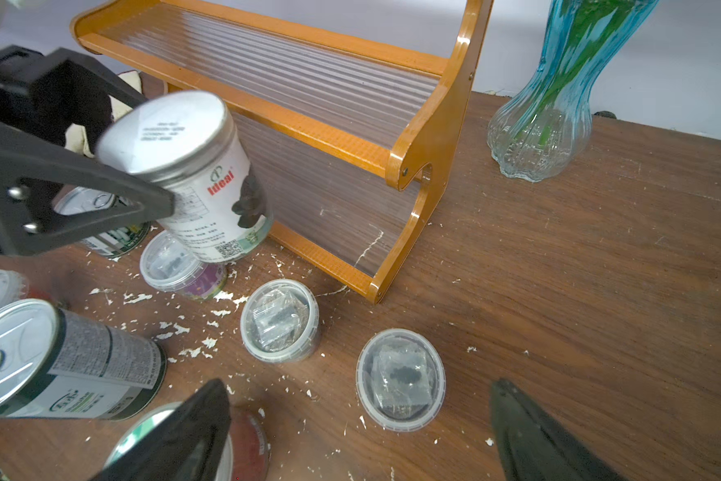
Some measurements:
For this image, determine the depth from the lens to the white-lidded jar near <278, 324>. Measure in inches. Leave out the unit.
9.8

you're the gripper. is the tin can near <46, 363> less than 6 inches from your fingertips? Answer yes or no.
No

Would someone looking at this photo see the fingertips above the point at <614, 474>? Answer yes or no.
Yes

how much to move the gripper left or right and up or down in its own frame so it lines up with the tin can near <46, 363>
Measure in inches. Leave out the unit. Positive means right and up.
[-8.4, -2.6]

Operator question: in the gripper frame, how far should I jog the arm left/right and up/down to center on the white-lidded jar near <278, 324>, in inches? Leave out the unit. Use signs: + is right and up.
[-2.8, -3.4]

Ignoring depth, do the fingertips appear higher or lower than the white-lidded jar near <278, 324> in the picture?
Lower

